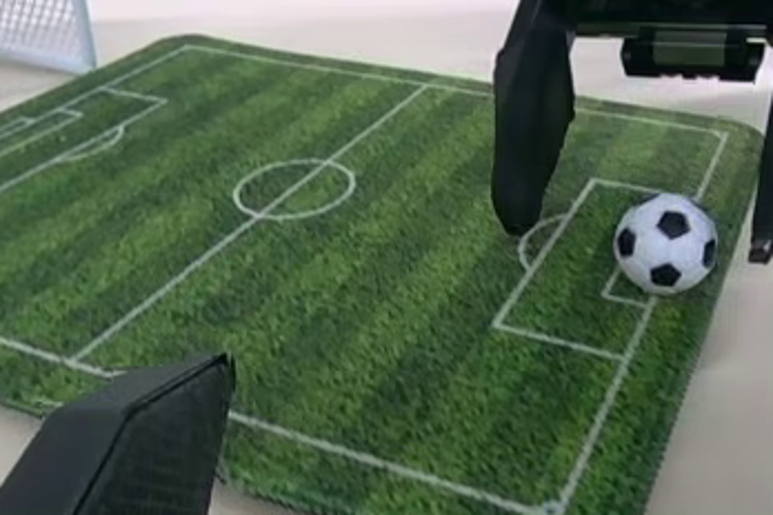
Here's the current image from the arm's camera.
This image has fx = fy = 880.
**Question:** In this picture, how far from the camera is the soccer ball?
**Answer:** 192 mm

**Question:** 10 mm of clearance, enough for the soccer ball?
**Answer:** no

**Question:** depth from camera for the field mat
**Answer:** 204 mm

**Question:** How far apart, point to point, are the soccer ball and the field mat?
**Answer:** 106 mm

